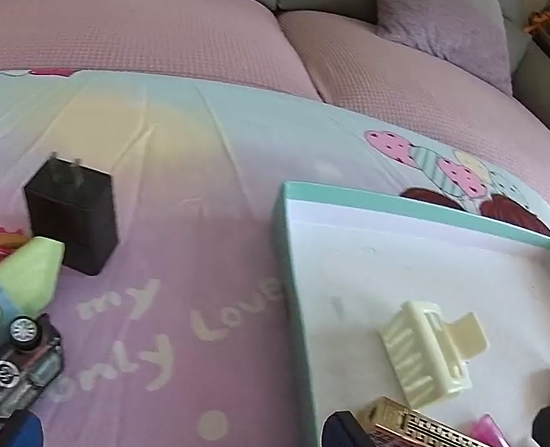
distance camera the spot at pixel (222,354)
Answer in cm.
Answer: Looks like 17.6 cm.
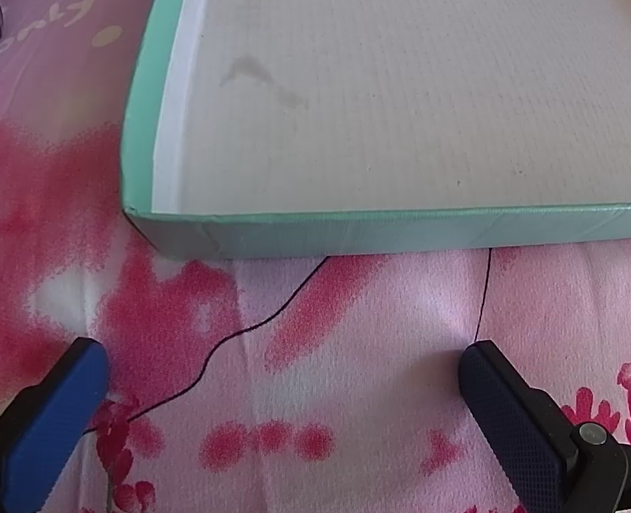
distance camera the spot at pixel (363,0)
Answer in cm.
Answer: Looks like 15.0 cm.
